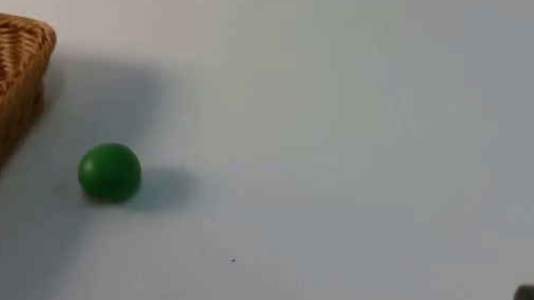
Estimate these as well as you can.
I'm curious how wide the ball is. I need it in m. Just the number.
0.044

